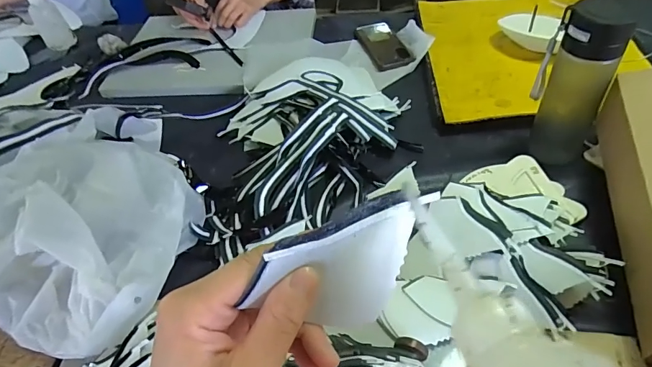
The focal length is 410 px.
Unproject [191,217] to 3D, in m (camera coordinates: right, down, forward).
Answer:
(-0.169, 0.043, 0.521)

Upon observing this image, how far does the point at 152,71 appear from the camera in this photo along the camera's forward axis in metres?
0.826

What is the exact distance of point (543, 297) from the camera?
0.411 metres

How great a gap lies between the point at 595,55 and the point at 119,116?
644 mm

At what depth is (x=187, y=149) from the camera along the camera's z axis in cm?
67.9

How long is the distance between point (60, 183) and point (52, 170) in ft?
0.057

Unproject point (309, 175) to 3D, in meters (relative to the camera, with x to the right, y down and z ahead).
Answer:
(-0.025, -0.011, 0.607)

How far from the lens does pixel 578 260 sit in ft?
1.371

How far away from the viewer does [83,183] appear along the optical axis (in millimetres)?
469

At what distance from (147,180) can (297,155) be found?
20.7 centimetres

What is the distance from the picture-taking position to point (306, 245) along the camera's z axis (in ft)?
0.636

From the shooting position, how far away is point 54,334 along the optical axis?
1.294 ft

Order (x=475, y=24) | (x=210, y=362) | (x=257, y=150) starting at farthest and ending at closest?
(x=475, y=24), (x=257, y=150), (x=210, y=362)

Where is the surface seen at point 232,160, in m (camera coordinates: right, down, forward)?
(-0.152, -0.037, 0.670)

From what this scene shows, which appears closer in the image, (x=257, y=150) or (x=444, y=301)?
(x=444, y=301)

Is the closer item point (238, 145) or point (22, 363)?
point (22, 363)

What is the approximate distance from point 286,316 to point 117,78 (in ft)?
2.625

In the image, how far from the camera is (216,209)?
586mm

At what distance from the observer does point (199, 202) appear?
21.10 inches

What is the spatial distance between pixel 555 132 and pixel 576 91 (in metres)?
0.062

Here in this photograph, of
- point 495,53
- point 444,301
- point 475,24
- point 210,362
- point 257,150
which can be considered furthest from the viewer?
point 475,24

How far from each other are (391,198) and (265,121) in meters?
0.511

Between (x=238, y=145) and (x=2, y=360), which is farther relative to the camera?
(x=238, y=145)
